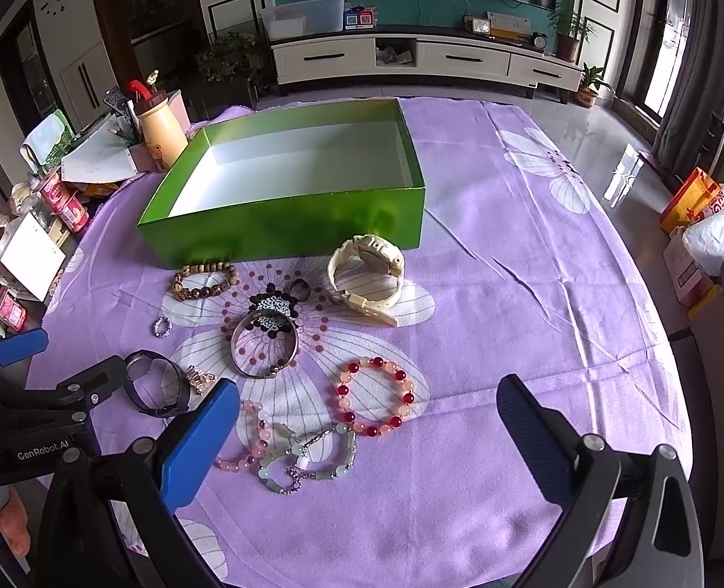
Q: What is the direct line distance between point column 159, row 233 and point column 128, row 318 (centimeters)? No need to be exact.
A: I get 11 centimeters.
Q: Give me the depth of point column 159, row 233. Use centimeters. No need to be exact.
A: Roughly 25 centimeters from the viewpoint.
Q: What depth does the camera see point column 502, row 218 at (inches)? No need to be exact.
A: It's roughly 12 inches from the lens.
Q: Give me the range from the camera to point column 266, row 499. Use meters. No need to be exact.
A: Close to 0.18 meters.
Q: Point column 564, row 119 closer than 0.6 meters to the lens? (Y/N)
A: N.
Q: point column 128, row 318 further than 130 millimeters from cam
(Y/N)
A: Y.
